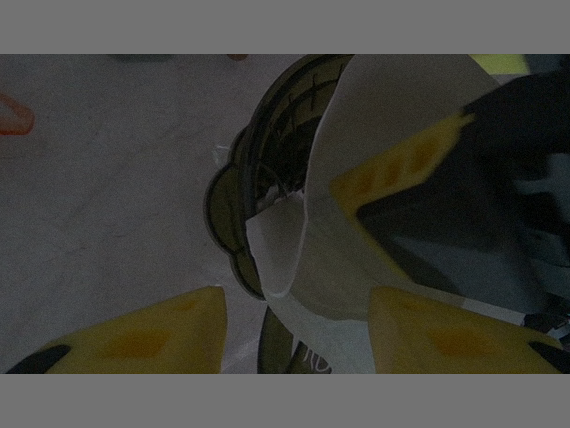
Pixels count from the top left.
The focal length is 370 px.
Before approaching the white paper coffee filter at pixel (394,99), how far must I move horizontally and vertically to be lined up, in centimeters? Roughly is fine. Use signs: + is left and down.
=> [-3, -4]
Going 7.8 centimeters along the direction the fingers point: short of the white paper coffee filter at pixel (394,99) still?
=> No.
